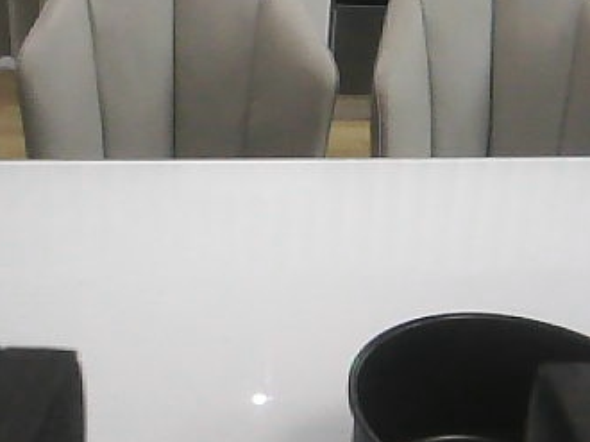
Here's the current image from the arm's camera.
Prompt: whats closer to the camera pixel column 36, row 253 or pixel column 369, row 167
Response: pixel column 36, row 253

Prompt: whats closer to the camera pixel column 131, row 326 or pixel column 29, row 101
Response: pixel column 131, row 326

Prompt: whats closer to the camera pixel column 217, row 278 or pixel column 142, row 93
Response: pixel column 217, row 278

